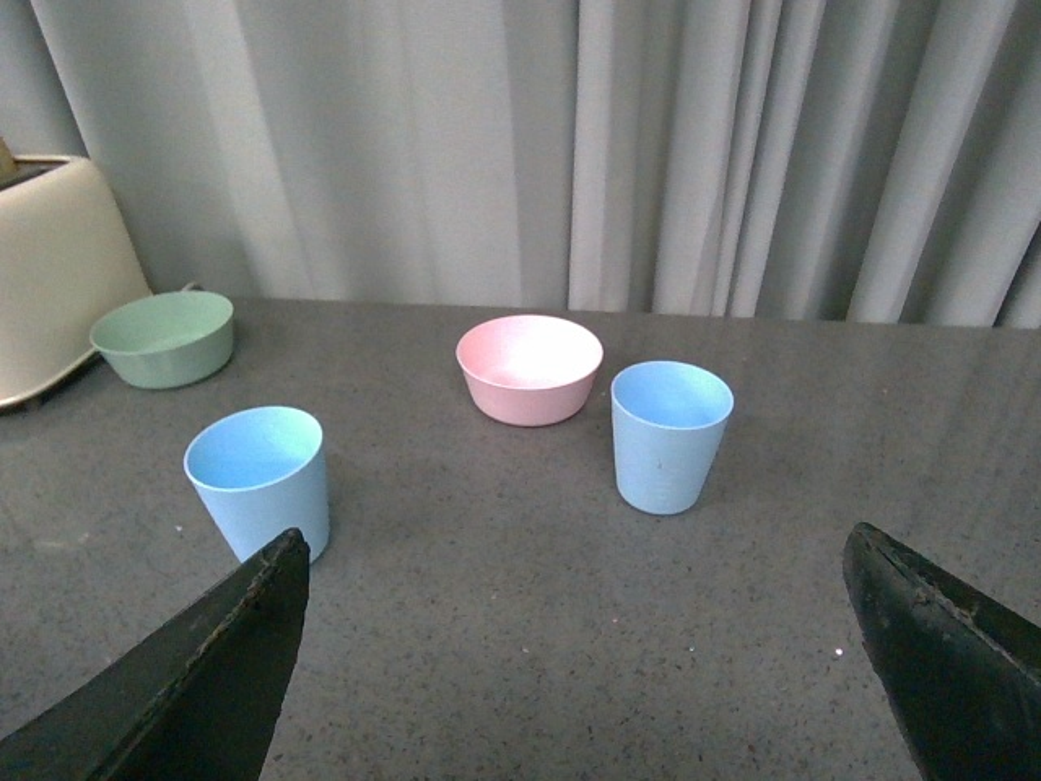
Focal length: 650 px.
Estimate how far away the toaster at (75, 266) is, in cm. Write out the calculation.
Real size ≈ 20.4 cm
Edge pixels: (75, 157), (75, 368)
Apparent size = 368 - 157 = 211 px
Distance from the camera = focal length × real size / apparent size = 650 × 20.4 / 211 = 62.8 cm
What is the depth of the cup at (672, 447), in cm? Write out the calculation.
Real size ≈ 10.3 cm
Edge pixels: (672, 362), (672, 513)
Apparent size = 513 - 362 = 151 px
Distance from the camera = focal length × real size / apparent size = 650 × 10.3 / 151 = 44.3 cm
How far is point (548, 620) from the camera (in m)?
0.370
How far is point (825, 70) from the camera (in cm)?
55.3
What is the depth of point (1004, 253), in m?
0.610
